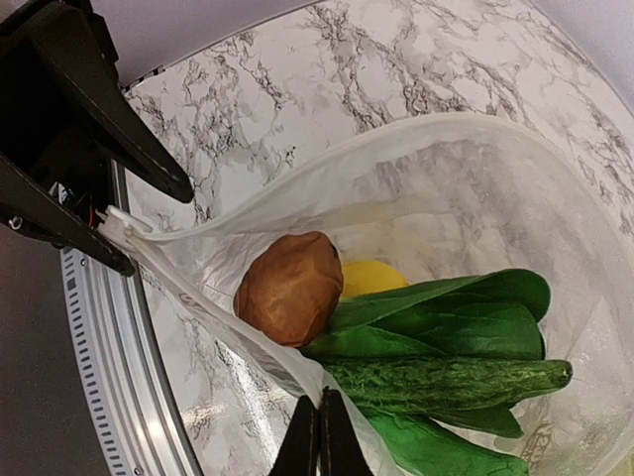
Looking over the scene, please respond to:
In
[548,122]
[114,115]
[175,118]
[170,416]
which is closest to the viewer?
[114,115]

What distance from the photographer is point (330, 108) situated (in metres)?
0.391

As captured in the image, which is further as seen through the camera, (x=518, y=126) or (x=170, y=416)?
(x=518, y=126)

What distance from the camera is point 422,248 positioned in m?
0.325

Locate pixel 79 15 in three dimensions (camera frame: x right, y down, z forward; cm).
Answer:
(-7.8, -7.5, 8.1)

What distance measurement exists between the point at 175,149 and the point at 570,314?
505 mm

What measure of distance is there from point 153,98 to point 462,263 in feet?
1.563

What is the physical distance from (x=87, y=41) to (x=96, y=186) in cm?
39.2

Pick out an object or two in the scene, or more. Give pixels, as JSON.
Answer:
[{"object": "yellow lemon", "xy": [372, 277]}]

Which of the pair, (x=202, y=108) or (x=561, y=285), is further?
(x=202, y=108)

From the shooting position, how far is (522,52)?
37.3 centimetres

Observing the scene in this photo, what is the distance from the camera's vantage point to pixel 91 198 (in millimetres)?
406

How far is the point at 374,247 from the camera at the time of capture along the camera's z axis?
0.334 metres

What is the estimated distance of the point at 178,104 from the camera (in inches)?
17.33

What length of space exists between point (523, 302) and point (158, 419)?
36.5 centimetres

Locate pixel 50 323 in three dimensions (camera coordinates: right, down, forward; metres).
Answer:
(-0.366, 0.124, 0.377)

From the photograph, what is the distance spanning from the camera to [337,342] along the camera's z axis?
17.7 cm

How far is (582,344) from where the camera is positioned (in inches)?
10.37
